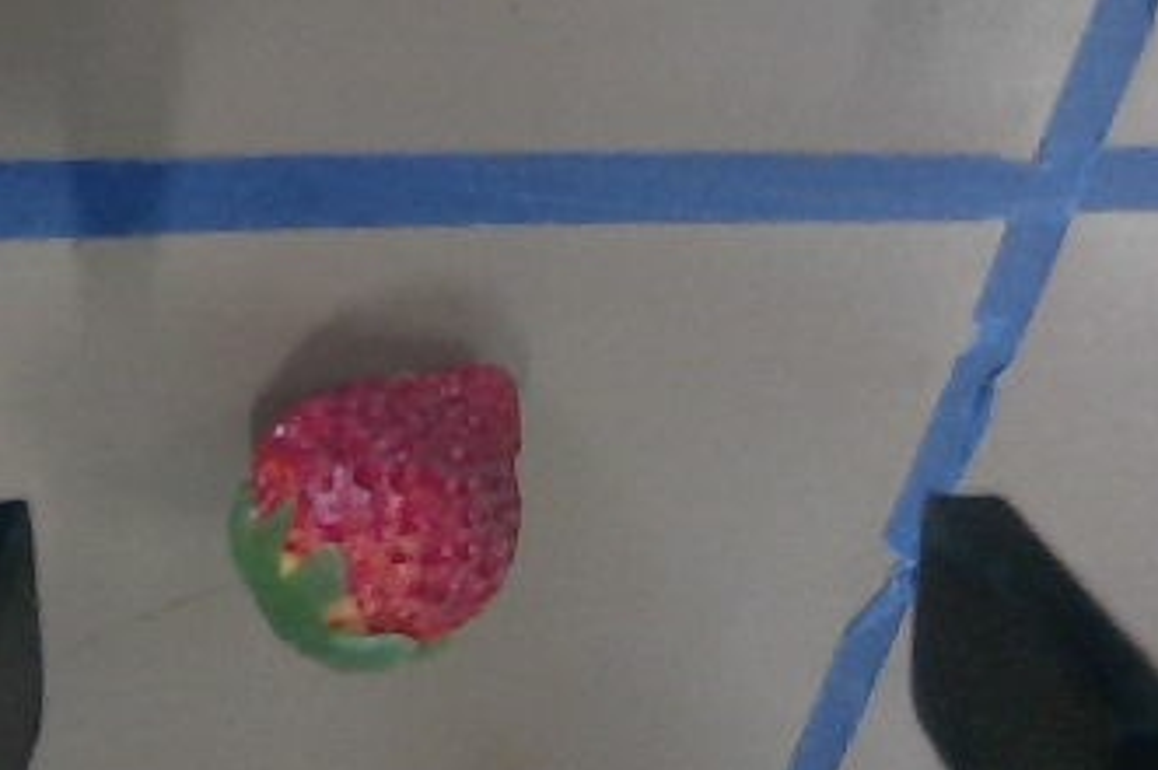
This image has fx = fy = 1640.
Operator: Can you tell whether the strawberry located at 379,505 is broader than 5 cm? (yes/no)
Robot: no
